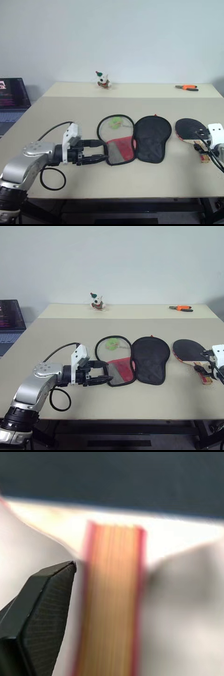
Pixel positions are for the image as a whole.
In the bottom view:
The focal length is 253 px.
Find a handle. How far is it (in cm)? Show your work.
Position in the image: (111, 605)
Edges: (82, 609), (138, 613)
Apparent span = √((138 - 82)² + (613 - 609)²) = 56 px
Actual span ≈ 2.1 cm
Depth = focal length × actual span / apparent span = 253 × 2.1 / 56 = 9.5 cm
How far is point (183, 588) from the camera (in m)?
0.12
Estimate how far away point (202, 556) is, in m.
0.12
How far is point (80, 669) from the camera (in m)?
0.09
